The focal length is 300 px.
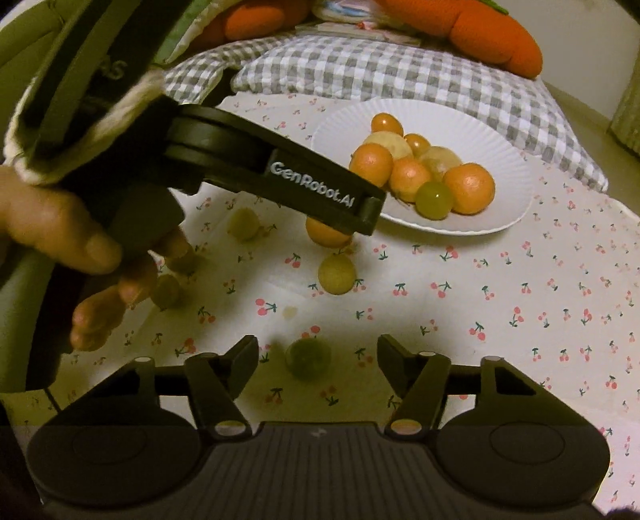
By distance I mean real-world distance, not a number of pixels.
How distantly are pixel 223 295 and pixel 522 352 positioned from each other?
0.752 ft

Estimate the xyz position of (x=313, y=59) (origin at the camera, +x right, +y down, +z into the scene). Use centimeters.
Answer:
(-0.6, -31.6, 36.2)

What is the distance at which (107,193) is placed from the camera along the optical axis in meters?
0.083

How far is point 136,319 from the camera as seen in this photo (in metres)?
0.208

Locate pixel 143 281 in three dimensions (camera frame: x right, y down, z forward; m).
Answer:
(-0.071, 0.004, 0.107)

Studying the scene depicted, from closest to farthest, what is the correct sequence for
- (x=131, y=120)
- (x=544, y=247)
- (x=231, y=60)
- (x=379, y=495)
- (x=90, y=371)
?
(x=379, y=495) → (x=131, y=120) → (x=90, y=371) → (x=544, y=247) → (x=231, y=60)

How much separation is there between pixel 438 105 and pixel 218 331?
32.5cm

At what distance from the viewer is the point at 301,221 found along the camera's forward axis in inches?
10.01

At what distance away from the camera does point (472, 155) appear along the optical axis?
26.4 centimetres

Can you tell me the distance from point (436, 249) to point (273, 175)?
0.175 m

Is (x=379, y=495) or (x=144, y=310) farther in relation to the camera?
(x=144, y=310)

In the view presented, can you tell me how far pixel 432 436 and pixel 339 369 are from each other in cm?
13.2

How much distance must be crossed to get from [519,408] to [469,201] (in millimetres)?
174

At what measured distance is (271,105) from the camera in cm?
39.1

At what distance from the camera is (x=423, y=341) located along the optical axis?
187mm

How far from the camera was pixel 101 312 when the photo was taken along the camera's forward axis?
96 mm

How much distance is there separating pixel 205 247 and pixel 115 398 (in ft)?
0.659

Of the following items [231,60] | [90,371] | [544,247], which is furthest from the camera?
[231,60]

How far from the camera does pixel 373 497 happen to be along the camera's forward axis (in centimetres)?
3.7

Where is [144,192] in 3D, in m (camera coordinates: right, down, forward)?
(-0.070, -0.032, 0.103)

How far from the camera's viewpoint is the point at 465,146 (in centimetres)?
26.9

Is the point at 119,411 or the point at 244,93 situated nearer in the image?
the point at 119,411

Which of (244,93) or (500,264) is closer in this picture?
(500,264)
